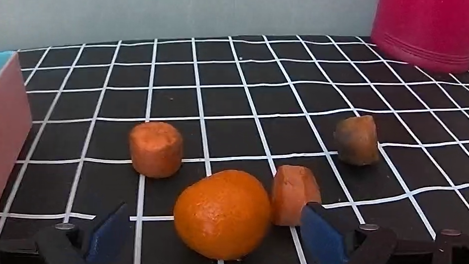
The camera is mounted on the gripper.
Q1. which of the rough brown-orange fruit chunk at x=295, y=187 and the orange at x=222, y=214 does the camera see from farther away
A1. the rough brown-orange fruit chunk

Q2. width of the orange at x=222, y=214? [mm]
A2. 42 mm

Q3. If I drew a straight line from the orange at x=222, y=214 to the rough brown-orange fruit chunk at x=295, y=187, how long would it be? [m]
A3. 0.043 m

